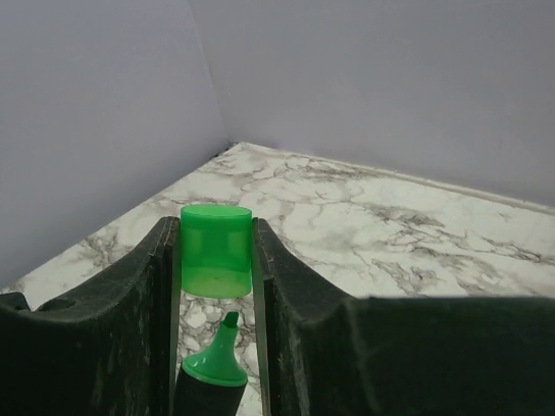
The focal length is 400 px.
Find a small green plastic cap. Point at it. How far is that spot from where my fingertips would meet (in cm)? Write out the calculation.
Where the fingertips would meet: pixel (215, 229), depth ≈ 14.9 cm
Small green plastic cap: pixel (215, 230), depth ≈ 13.4 cm
Ahead = object depth − fingertip depth = 13.4 − 14.9 = -1.5 cm
Right of the fingertips ≈ 0.1 cm
Down from the fingertips ≈ -0.1 cm
Straight-line distance = √(ahead² + right² + down²) = √((-1.5)² + 0.1² + (-0.1)²) = 1.5 cm
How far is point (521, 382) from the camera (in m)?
0.03
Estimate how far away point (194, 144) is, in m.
0.82
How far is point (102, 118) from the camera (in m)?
0.68
